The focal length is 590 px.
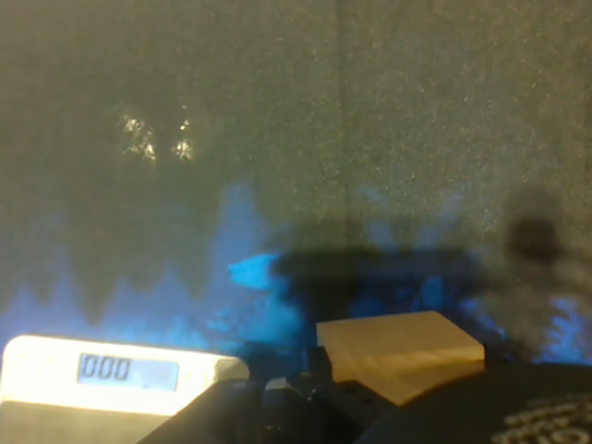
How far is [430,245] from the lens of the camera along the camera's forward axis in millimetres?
285

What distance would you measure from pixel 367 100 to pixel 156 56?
0.099 metres

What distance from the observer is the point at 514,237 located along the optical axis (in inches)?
11.39

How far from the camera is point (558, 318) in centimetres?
29.3

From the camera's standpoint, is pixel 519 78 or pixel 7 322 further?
pixel 519 78

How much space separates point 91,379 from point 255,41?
16.9 centimetres

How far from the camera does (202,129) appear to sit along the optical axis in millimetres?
271

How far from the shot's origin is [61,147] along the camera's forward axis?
0.264m

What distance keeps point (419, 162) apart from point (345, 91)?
49mm

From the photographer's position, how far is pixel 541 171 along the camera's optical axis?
0.950ft

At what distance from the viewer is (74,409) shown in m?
0.260

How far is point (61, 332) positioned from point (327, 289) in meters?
0.123

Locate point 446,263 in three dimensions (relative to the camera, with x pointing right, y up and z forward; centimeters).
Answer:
(7.3, -2.0, 28.6)

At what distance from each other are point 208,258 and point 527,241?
15.6 cm

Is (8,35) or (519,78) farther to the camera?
(519,78)

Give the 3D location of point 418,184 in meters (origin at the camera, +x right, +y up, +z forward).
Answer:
(0.059, 0.018, 0.283)

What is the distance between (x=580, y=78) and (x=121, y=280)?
24.1 centimetres

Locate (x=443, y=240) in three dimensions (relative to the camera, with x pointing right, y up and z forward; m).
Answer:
(0.071, -0.009, 0.285)

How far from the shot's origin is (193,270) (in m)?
0.273

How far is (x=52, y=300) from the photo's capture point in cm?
26.6
